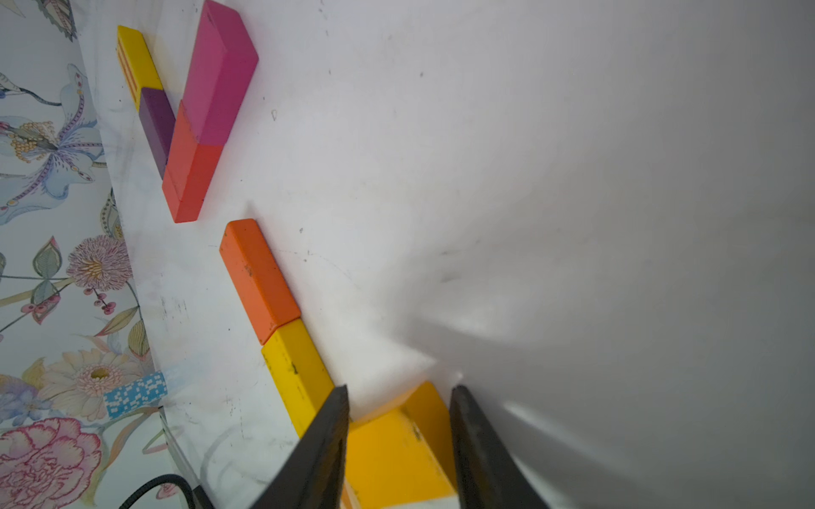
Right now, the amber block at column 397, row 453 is 0.016 m from the gripper tips.
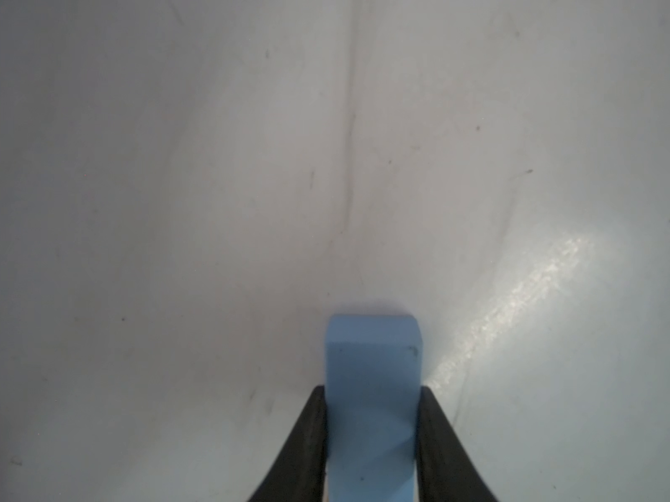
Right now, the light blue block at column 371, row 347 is 0.026 m from the gripper tips.
